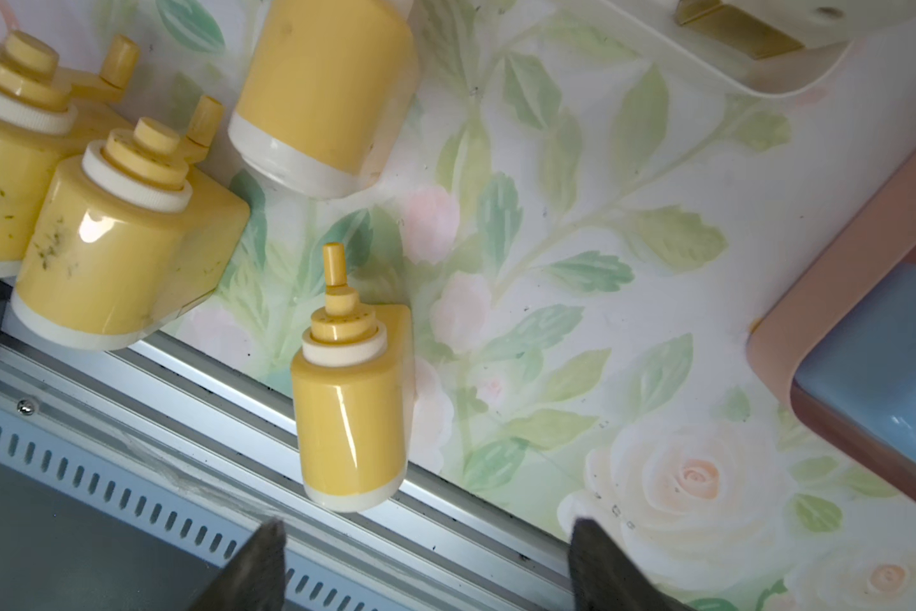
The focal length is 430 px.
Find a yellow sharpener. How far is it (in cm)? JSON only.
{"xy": [351, 368], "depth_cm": 16.7}
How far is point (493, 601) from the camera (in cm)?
30.7
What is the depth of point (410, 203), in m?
0.225
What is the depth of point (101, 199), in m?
0.146
